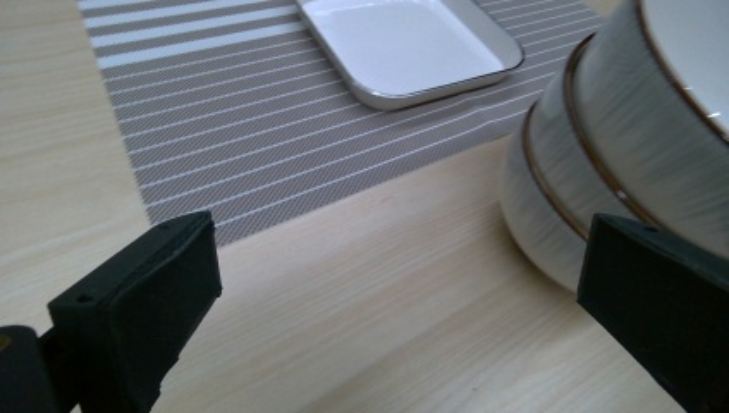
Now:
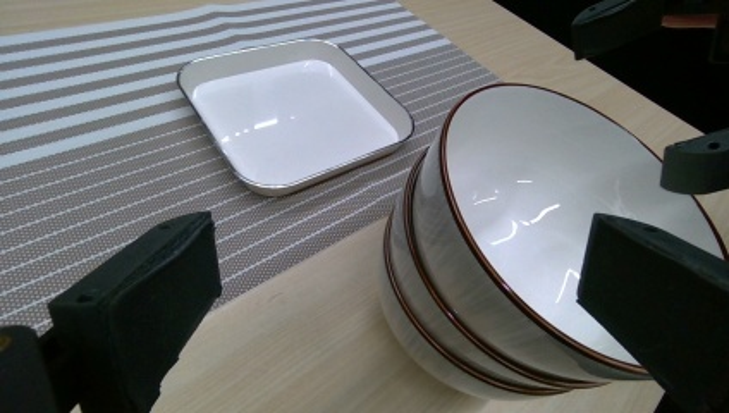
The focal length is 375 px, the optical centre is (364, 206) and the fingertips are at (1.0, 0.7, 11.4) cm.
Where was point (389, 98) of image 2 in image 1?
[497, 29]
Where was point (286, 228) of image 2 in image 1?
[396, 139]
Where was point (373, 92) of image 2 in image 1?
[480, 22]
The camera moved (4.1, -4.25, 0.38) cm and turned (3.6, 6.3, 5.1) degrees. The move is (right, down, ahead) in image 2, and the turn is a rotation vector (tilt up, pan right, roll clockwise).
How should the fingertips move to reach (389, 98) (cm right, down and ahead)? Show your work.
In image 1: (497, 29)
Lens distortion: small
Corrected for the turn = (497, 29) rotated by (-3.6, -6.3, -5.1) degrees = (435, 53)
Disparity in x = 435 - 389 = 46 px
Pixels from centre = 435 - 364 = 71 px
Depth = (focal length · move right - pixels from centre · move ahead) / disparity = (375 · 4.1 - 71 · 0.38) / 46 = (1537.5 - 26.98) / 46 = 1510.52 / 46 = 32.8 cm
Right of the camera = (x - centre x) · depth / focal length = (389 - 364) · 32.8 / 375 = 2.2 cm
Down from the camera = (y - centre y) · depth / focal length = (98 - 206) · 32.8 / 375 = -9.4 cm
From the fingertips = (right, down, depth) - fingertips = (2.2, -9.4, 32.8) - (1.0, 0.7, 11.4) = (1.2, -10.1, 21.4) cm
Between the fingers? no
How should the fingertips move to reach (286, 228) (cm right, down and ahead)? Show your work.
In image 1: (396, 139)
Lens distortion: small
Corrected for the turn = (396, 139) rotated by (-3.6, -6.3, -5.1) degrees = (350, 162)
Disparity in y = 162 - 228 = -66 px
Pixels from centre = 162 - 206 = -44 px
Depth = (focal length · move down - pixels from centre · move ahead) / disparity = (375 · (-4.25) - (-44) · 0.38) / (-66) = (-1593.75 - (-16.72)) / (-66) = -1577.03 / (-66) = 23.9 cm
Right of the camera = (x - centre x) · depth / focal length = (286 - 364) · 23.9 / 375 = -5.0 cm
Down from the camera = (y - centre y) · depth / focal length = (228 - 206) · 23.9 / 375 = 1.4 cm
From the fingertips = (right, down, depth) - fingertips = (-5.0, 1.4, 23.9) - (1.0, 0.7, 11.4) = (-6.0, 0.7, 12.5) cm
Between the fingers? no
